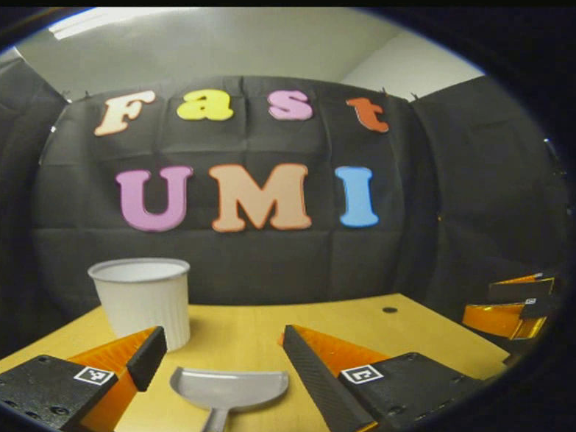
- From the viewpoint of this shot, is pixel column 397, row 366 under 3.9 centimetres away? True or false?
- false
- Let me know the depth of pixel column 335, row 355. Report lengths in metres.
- 0.105 metres
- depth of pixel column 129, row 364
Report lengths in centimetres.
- 7.0 centimetres
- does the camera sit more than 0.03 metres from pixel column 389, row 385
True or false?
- true
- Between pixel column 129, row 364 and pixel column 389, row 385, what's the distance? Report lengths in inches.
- 4.5 inches
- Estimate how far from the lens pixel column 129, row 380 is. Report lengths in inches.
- 2.6 inches
